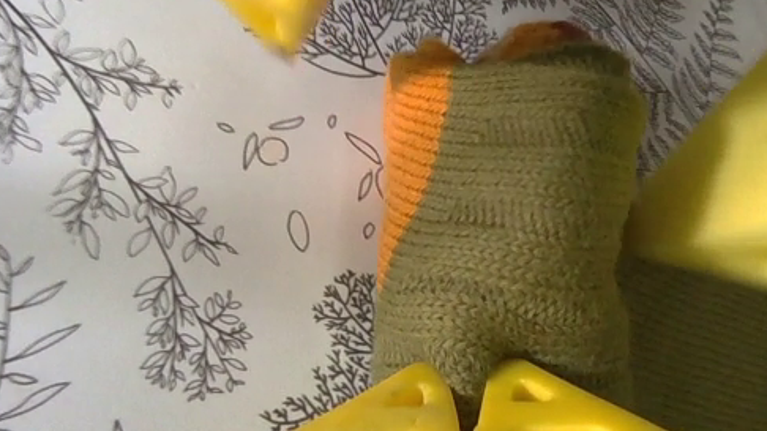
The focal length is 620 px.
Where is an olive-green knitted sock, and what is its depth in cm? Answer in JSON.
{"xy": [510, 153], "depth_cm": 9.9}
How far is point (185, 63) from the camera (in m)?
0.121
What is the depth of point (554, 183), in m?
0.094
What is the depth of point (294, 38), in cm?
9.2
